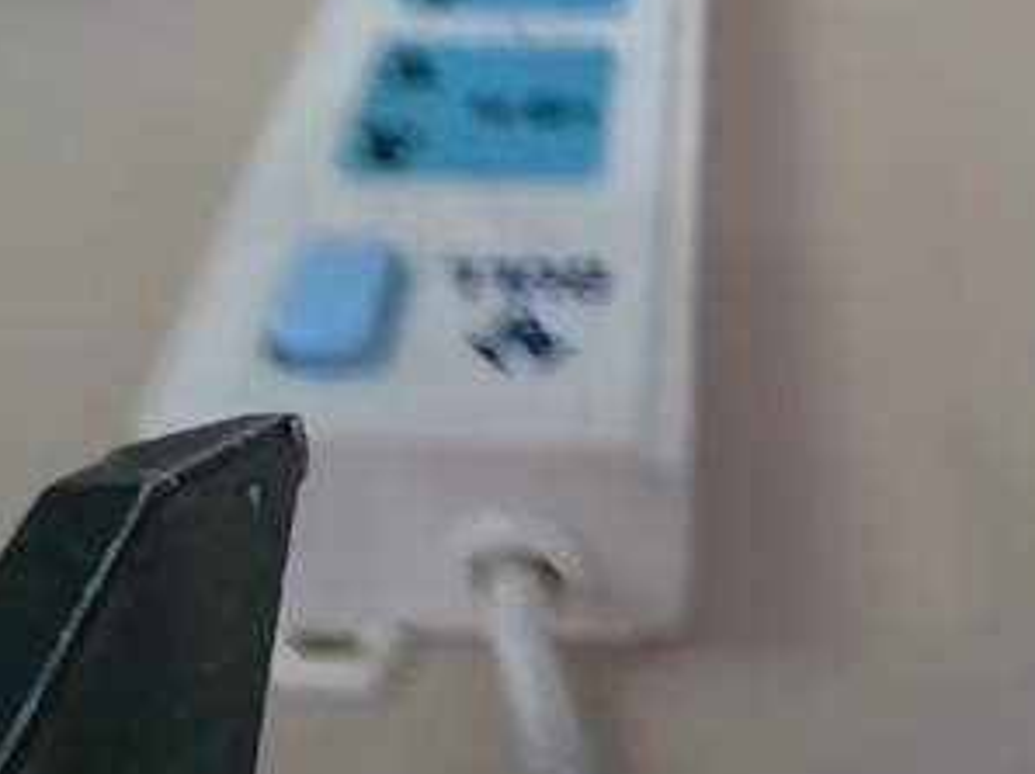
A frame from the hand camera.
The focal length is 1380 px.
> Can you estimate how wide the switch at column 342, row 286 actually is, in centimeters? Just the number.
1.4
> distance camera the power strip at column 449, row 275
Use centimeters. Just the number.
16.4
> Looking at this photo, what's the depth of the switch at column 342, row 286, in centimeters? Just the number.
15.9
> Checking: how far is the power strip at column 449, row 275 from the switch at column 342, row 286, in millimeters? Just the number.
13
